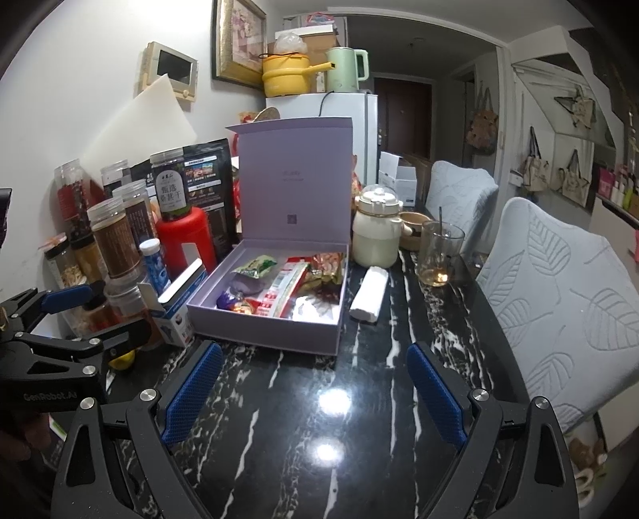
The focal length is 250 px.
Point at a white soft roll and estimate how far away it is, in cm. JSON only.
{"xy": [370, 294], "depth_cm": 39.6}
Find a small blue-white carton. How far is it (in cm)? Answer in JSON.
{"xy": [180, 308], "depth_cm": 31.5}
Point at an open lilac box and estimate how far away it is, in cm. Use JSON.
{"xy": [264, 333], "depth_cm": 31.7}
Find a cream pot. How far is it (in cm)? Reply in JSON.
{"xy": [378, 232], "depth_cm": 43.8}
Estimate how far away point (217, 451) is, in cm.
19.9
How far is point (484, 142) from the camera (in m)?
1.538
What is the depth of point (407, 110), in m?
2.993
